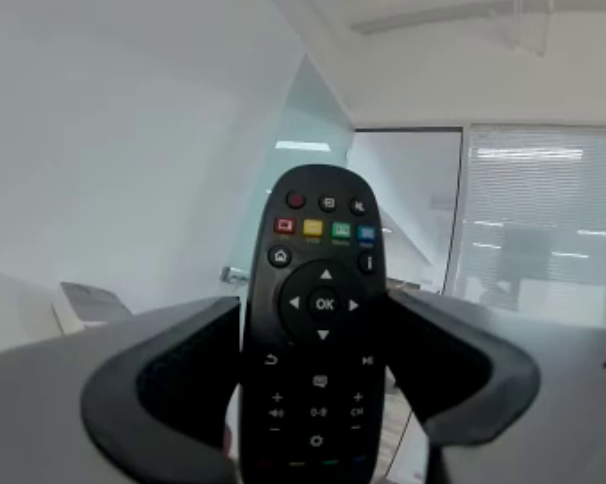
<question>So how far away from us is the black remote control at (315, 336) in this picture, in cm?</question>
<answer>The black remote control at (315, 336) sits about 11.1 centimeters away.</answer>
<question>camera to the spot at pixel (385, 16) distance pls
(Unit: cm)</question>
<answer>It's roughly 180.8 centimeters from the lens.</answer>
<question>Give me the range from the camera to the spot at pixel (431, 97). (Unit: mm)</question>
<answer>About 1756 millimeters from the camera.</answer>
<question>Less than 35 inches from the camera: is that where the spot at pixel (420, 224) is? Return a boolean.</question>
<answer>false</answer>
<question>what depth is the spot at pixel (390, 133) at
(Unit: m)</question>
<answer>I'd estimate 1.932 meters.</answer>
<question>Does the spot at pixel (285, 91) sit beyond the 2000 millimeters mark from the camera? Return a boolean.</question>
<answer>false</answer>
